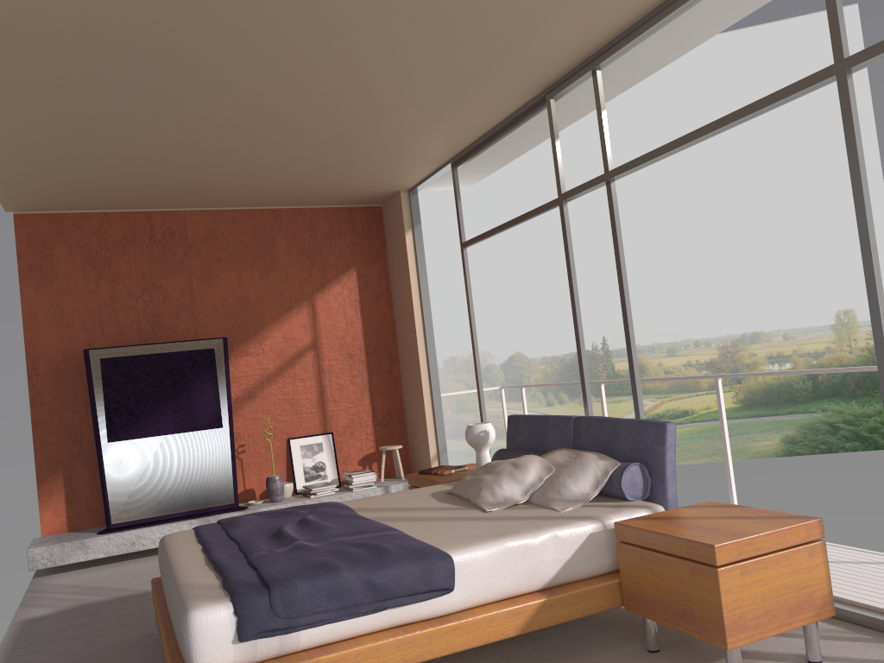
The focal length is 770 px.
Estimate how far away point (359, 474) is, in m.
7.470
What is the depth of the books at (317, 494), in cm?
733.3
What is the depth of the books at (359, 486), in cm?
747.8
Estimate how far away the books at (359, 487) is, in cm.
747.1
